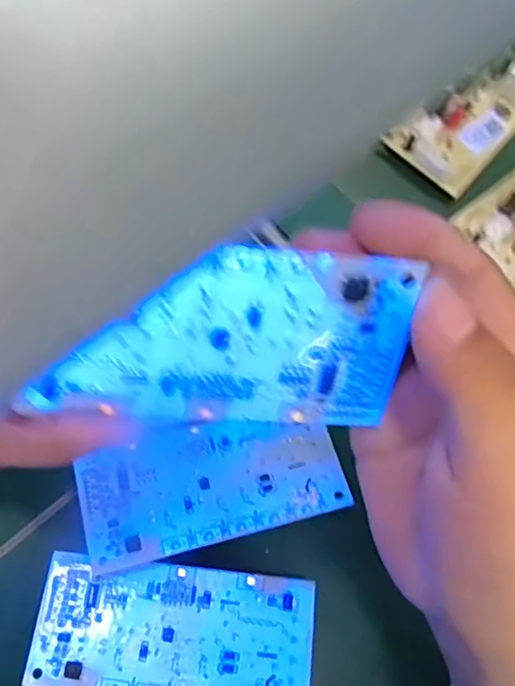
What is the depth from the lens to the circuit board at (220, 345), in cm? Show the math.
Edges: (27, 384), (395, 384)
Physical size across the view ≈ 10.7 cm
Apparent size = 395 − 27 = 368 px
Focal length ≈ 600 px
Distance from the camera = focal length × physical size / apparent size = 600 × 10.7 / 368 = 17.4 cm
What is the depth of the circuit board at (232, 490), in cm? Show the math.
Edges: (81, 519), (335, 448)
Physical size across the view ≈ 11.5 cm
Apparent size = √((335 − 81)² + (519 − 448)²) = 264 px
Distance from the camera = focal length × physical size / apparent size = 600 × 11.5 / 264 = 26.1 cm
